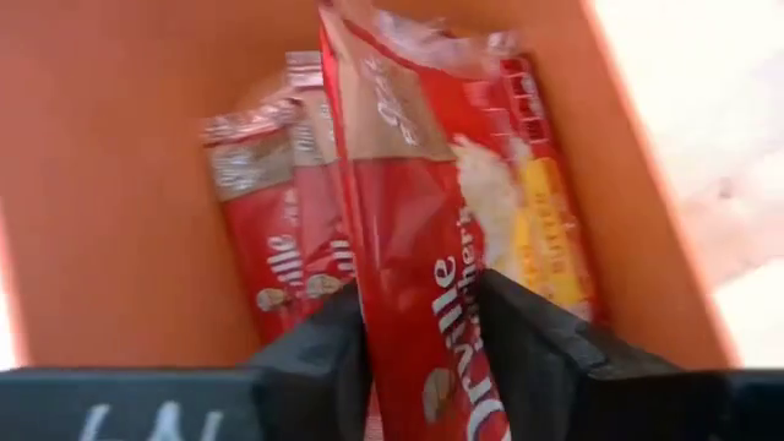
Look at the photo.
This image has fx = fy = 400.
Guess how far the upright popcorn bag near (423,233) is from the lens. Answer in cm.
Answer: ~9.1 cm
Tell me the horizontal and vertical moves to align the end effector with the upright popcorn bag near (423,233). Answer in cm.
Answer: 0.4 cm to the left, 2.2 cm up
